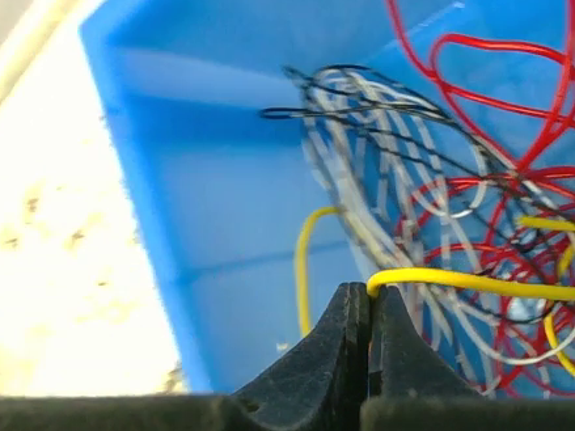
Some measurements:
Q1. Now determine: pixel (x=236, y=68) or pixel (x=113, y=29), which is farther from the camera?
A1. pixel (x=236, y=68)

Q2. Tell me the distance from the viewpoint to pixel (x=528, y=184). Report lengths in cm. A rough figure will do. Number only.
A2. 20

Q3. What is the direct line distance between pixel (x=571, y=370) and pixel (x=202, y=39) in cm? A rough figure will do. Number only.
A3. 18

